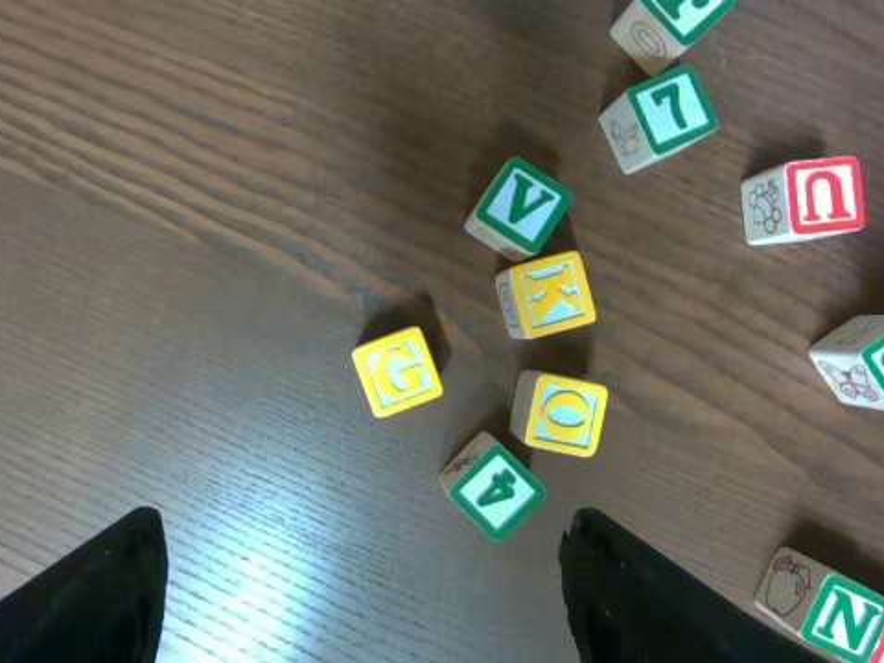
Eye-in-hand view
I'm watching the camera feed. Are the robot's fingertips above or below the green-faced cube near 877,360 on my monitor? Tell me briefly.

In the picture, the robot's fingertips are below the green-faced cube near 877,360.

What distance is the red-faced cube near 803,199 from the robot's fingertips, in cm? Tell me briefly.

The gap is 24.8 centimeters.

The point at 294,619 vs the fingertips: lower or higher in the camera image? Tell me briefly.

In the camera image, the point at 294,619 appears lower than the fingertips.

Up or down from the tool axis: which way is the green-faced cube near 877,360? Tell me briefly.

Go down.

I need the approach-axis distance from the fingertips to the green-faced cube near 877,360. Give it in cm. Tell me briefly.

14.0 centimeters from the fingertips.

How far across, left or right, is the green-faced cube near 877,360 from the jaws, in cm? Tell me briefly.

21.0 centimeters to the right, approximately.

